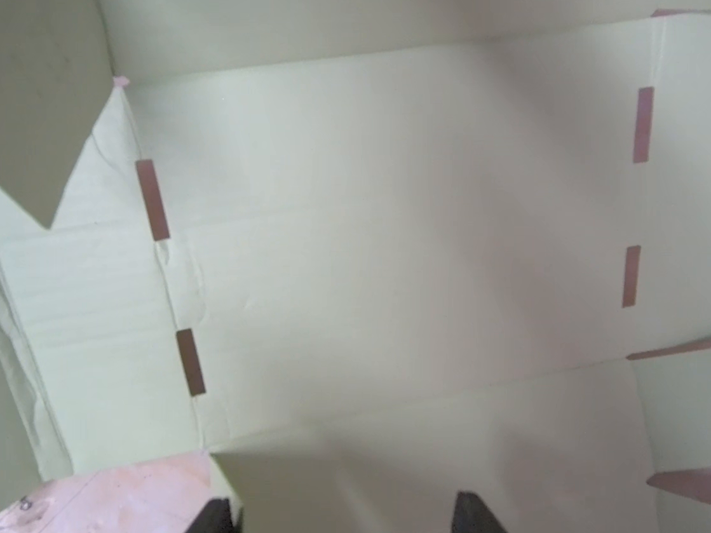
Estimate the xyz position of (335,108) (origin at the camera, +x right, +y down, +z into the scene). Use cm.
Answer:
(-0.6, -4.1, 12.0)

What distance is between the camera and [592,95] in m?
0.135

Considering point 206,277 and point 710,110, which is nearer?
point 206,277

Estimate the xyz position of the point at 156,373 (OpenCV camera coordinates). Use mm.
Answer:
(-61, 31, 127)

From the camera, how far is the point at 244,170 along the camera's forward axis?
119 mm

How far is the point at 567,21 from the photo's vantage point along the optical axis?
128 mm

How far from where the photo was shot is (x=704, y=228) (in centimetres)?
15.4

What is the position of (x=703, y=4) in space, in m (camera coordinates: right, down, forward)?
(0.102, -0.072, 0.133)

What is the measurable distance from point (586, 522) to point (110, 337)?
16.7 cm

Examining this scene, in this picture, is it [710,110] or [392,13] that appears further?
[710,110]

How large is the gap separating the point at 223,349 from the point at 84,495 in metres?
0.059

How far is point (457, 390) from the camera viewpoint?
14.5 centimetres

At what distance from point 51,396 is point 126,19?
101mm

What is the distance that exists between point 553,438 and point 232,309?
118 mm

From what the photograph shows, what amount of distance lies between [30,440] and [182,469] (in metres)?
0.045

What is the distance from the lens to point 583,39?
0.430 feet

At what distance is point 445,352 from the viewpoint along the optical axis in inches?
5.59

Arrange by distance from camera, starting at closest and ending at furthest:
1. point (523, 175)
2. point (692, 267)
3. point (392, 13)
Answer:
point (392, 13) < point (523, 175) < point (692, 267)

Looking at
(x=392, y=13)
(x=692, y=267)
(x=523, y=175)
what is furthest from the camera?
(x=692, y=267)

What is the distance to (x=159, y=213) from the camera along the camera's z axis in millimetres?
117

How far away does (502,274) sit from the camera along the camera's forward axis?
14.1 cm

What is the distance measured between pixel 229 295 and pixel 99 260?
37 millimetres

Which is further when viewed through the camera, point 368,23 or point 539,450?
point 539,450
